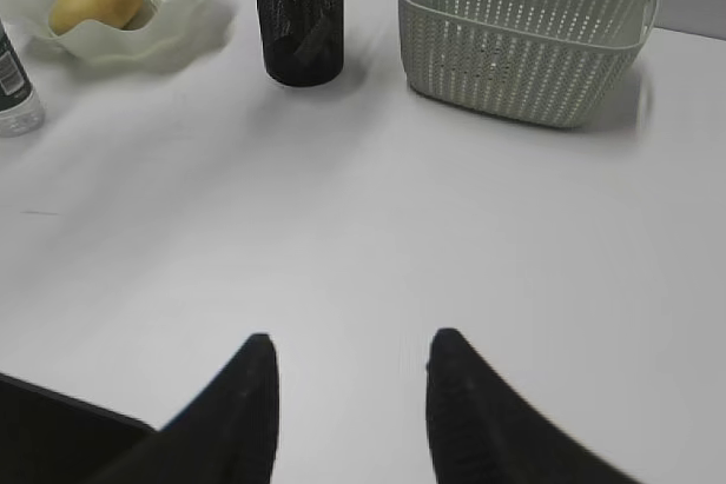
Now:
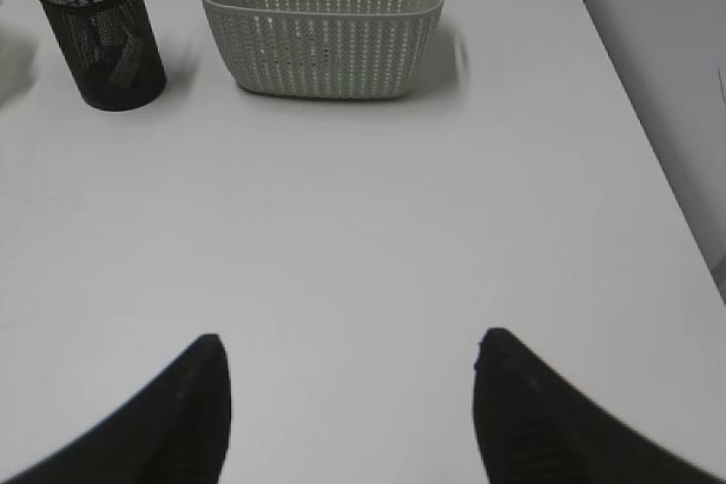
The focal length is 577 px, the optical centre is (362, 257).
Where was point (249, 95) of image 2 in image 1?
[417, 97]
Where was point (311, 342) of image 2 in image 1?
[419, 352]
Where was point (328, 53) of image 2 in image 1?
[508, 70]
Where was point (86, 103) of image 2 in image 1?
[267, 72]
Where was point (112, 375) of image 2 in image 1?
[230, 328]
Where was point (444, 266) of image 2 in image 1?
[575, 315]
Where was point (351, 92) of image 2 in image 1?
[520, 113]
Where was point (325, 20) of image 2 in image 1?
[515, 37]
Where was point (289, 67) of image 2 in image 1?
[464, 77]
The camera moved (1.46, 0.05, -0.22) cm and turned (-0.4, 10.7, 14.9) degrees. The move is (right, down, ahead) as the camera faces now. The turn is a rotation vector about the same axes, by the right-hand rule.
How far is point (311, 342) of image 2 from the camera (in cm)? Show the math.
Same point in image 1: (419, 352)
Lens distortion: small
Corrected for the turn = (419, 352) rotated by (0.4, -10.7, -14.9) degrees = (334, 344)
Shift in x = 334 - 311 = 23 px
Pixels from centre = 334 - 362 = -28 px
Depth = (focal length * move right - pixels from centre * move ahead) / shift = (577 * 1.46 - (-28) * (-0.22)) / 23 = (842.42 - 6.16) / 23 = 836.26 / 23 = 36.4 cm
